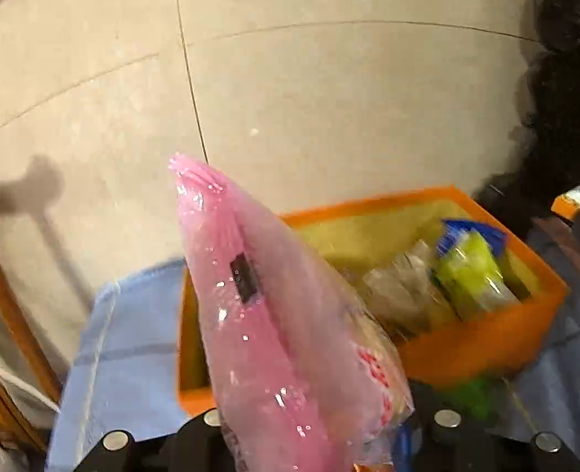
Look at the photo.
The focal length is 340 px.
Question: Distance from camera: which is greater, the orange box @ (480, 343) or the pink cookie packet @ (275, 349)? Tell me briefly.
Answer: The orange box, by depth.

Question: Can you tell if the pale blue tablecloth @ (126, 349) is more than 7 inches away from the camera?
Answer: yes

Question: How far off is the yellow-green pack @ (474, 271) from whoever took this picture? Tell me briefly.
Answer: Somewhere near 11.7 inches.

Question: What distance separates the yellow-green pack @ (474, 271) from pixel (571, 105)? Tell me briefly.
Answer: Approximately 12.5 inches.

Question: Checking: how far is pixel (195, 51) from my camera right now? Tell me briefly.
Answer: Somewhere near 14.3 inches.

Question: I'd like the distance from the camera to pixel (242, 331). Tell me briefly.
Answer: Estimated at 3.0 inches.

